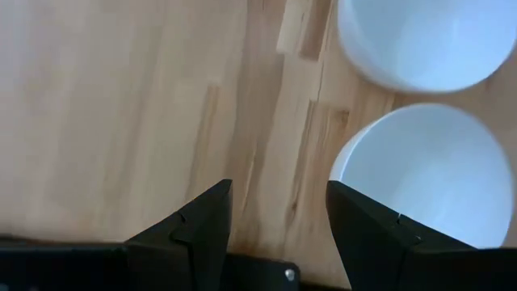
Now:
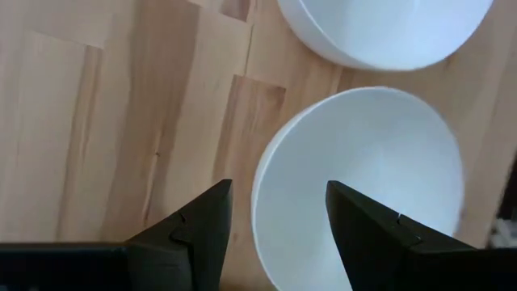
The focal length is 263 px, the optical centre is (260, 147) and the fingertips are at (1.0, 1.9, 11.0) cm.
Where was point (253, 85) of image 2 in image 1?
[324, 108]
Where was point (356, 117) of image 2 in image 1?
[412, 129]
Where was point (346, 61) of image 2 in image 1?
[398, 87]
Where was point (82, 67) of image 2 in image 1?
[205, 99]
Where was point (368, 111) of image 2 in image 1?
[421, 124]
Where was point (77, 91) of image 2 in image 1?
[201, 116]
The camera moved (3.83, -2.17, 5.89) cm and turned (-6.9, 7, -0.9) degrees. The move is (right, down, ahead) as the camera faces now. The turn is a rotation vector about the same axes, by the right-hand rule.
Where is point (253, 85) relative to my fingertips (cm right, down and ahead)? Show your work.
Match in image 1: (324, 108)
Lens distortion: small
Corrected for the turn = (324, 108) rotated by (6.9, -7, 0.9) degrees = (293, 77)
Disparity in x = 293 - 253 = 40 px
Pixels from centre = 293 - 260 = 33 px
Depth = (focal length * move right - pixels from centre * move ahead) / disparity = (263 * 3.83 - 33 * 5.89) / 40 = (1007.29 - 194.37) / 40 = 812.92 / 40 = 20.3 cm
Right of the camera = (x - centre x) * depth / focal length = (253 - 260) * 20.3 / 263 = -0.5 cm
Down from the camera = (y - centre y) * depth / focal length = (85 - 147) * 20.3 / 263 = -4.8 cm
From the fingertips = (right, down, depth) - fingertips = (-0.5, -4.8, 20.3) - (1.0, 1.9, 11.0) = (-1.5, -6.7, 9.3) cm
Is that point where the fingertips would close? no
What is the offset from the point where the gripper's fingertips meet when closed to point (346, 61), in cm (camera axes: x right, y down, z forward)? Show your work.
Match in image 1: (398, 87)
Lens distortion: small, but the point shifts too little to triangulate reliably
Depth ≈ 18.4 cm
Right of the camera = (x - centre x) * depth / focal length = (346 - 260) * 18.4 / 263 = 6.0 cm
Down from the camera = (y - centre y) * depth / focal length = (61 - 147) * 18.4 / 263 = -6.0 cm
From the fingertips = (right, down, depth) - fingertips = (6.0, -6.0, 18.4) - (1.0, 1.9, 11.0) = (5.0, -7.9, 7.4) cm
Is that point where the fingertips would close? no
